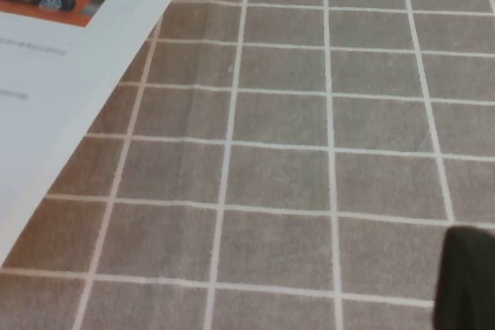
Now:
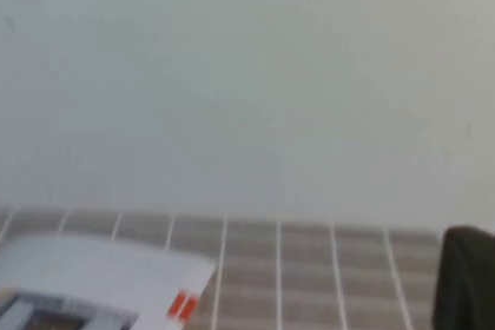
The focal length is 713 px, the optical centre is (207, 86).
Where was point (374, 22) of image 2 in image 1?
out of view
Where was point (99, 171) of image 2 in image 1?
out of view
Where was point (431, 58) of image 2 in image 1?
out of view
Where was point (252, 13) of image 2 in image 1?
out of view
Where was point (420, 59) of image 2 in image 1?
out of view
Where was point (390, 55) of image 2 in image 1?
out of view
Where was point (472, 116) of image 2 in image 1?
out of view
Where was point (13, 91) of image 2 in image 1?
out of view
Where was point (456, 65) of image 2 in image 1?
out of view
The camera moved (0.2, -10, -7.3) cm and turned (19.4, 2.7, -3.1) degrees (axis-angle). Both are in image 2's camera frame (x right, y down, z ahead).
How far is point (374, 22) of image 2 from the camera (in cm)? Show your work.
In image 1: out of view, so can't triangulate
Estimated depth ≈ 57.1 cm
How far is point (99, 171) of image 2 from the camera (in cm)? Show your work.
In image 1: out of view, so can't triangulate
Estimated depth ≈ 64.7 cm
